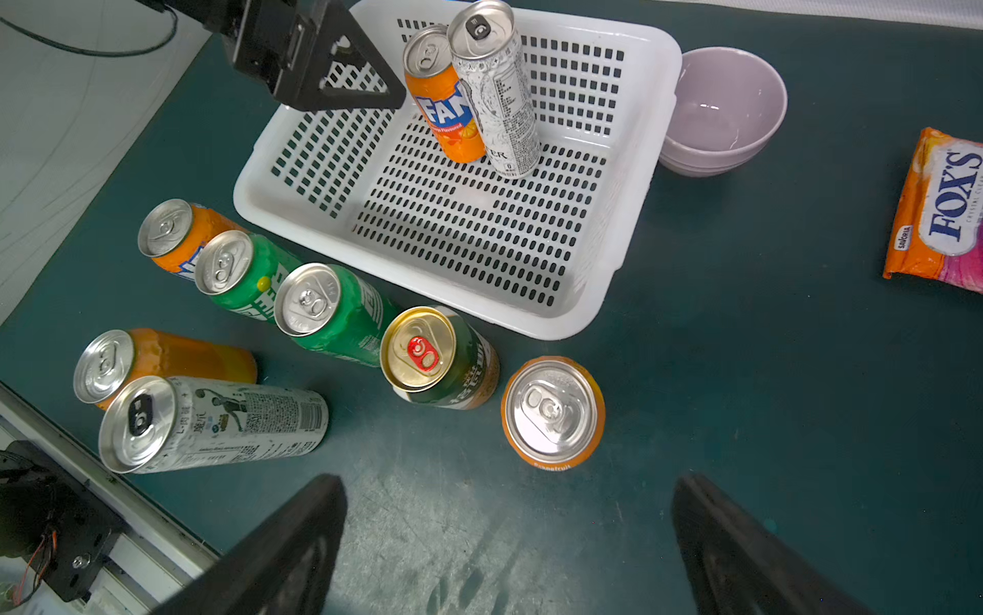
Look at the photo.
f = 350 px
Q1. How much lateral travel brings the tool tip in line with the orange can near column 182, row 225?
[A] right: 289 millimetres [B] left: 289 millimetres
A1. [B]

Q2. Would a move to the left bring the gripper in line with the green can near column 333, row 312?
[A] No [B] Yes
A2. [B]

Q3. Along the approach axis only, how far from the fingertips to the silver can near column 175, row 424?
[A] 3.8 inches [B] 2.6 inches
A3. [A]

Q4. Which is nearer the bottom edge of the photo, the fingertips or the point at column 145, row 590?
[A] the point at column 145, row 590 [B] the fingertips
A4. [A]

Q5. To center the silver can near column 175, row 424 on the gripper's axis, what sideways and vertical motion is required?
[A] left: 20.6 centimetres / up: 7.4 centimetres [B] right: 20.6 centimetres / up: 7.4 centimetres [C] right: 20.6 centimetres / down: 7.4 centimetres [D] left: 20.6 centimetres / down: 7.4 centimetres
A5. [D]

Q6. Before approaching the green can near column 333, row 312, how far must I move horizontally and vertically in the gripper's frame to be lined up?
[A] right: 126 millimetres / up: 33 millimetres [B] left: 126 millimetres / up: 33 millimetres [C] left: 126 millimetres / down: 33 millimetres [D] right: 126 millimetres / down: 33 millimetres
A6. [C]

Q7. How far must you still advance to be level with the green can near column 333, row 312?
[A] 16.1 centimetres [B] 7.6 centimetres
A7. [A]

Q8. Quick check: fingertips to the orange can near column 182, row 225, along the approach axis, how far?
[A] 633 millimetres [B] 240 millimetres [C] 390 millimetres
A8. [B]

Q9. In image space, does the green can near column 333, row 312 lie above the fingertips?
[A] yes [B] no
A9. [A]

